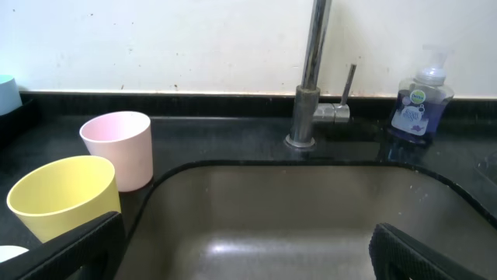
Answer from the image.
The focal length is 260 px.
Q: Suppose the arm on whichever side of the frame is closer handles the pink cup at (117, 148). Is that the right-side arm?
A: no
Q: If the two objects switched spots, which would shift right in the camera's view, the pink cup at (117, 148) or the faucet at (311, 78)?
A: the pink cup
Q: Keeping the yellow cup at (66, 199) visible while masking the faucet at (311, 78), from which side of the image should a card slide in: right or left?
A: right
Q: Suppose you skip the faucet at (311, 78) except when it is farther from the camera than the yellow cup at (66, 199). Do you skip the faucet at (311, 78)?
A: no
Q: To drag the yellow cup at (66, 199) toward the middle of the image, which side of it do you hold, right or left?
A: right
